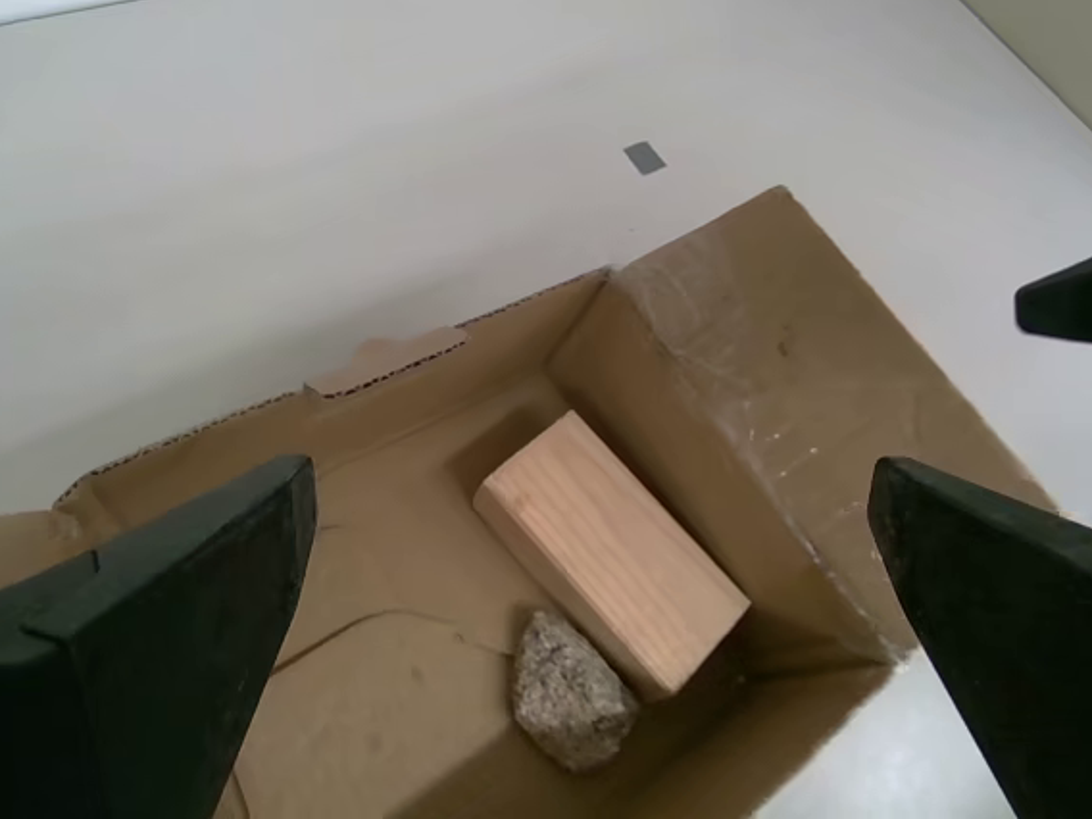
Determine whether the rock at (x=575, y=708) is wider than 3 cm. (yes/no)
yes
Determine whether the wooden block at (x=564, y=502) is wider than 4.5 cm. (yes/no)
yes
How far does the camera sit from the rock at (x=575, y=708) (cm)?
Estimated at 32.4 cm.
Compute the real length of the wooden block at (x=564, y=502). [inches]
It's 4.8 in long.
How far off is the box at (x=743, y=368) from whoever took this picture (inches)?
It's about 12.2 in away.
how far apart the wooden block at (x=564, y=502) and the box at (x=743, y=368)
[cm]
Roughly 10.3 cm.
